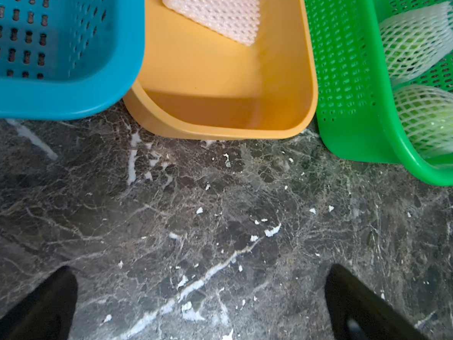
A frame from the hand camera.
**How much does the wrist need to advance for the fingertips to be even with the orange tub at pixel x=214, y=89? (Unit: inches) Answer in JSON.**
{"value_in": 7.0}

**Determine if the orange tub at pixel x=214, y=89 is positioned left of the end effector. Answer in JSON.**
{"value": false}

